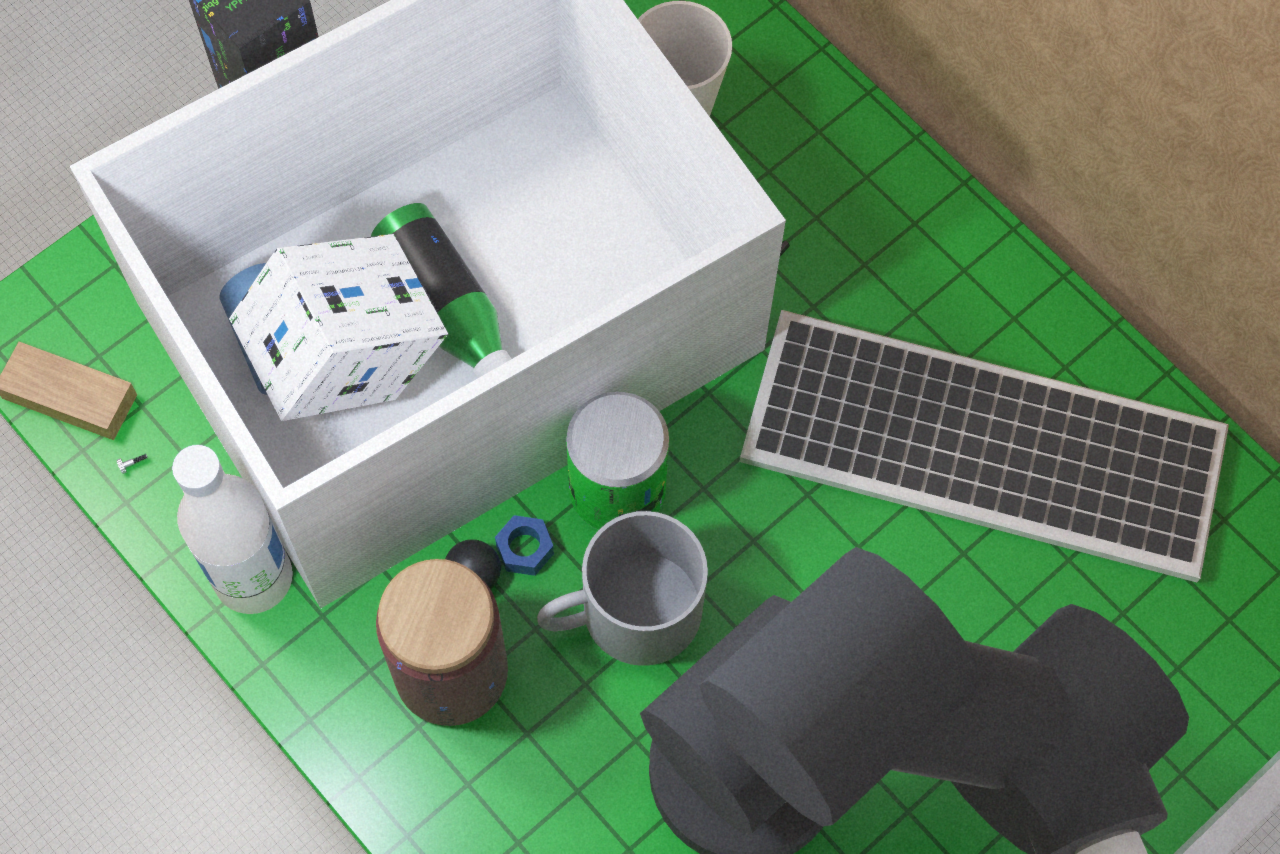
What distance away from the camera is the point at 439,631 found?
1.400 m

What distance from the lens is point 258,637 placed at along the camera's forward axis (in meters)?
1.552

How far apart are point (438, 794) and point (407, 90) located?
1.752 ft

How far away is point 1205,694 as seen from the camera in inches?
60.81

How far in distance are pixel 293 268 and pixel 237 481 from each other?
6.24 inches

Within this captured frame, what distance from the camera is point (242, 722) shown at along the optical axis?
89.52 inches

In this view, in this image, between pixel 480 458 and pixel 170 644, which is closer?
pixel 480 458

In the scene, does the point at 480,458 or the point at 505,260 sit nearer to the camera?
the point at 480,458

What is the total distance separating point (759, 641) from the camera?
1147mm

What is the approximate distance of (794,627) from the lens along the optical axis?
1.138 m

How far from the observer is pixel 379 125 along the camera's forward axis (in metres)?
1.619

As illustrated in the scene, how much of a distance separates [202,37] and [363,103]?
0.446 feet

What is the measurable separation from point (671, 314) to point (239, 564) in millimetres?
350

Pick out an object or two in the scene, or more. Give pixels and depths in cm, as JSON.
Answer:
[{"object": "jar", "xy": [443, 642], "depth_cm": 139.7}, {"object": "bottle", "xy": [230, 533], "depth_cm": 141.7}]

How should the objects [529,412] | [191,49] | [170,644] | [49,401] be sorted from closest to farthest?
1. [529,412]
2. [49,401]
3. [170,644]
4. [191,49]

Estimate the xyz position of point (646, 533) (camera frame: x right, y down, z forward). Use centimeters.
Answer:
(0.5, 7.8, 153.2)

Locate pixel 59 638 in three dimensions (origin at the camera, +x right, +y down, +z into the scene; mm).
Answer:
(-644, 235, 2307)

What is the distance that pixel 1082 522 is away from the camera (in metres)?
1.576
